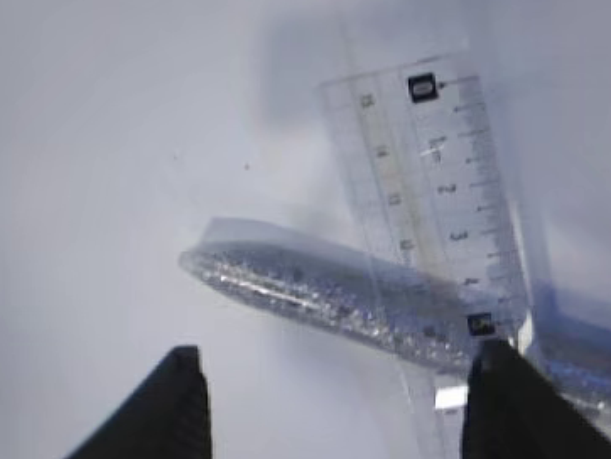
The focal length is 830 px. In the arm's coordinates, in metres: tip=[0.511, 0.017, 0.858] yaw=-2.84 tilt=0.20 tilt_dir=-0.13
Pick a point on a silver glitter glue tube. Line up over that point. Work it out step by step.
Silver glitter glue tube: at (353, 296)
Spot straight below the gripper: (379, 212)
Gap right in the picture ≈ -0.005 m
Gap up in the picture ≈ -0.019 m
Picture right, in the arm's axes = (cos(yaw), sin(yaw)) = (cos(-2.84), sin(-2.84)) = (-0.955, -0.297)
Picture up, in the arm's axes = (-sin(yaw), cos(yaw)) = (0.297, -0.955)
Move = gap right × picture right + gap up × picture up = -0.005 × (-0.955, -0.297) + (-0.019) × (0.297, -0.955) = (-0.001, 0.020) m
Target = tip + move = (0.511, 0.017) + (-0.001, 0.020) = (0.510, 0.037) m
Length of the move = √((-0.001)² + 0.020²) = 0.02002 m
Lined up to begin with (within 0.02 m)? 0.02002 ≥ 0.02, so no
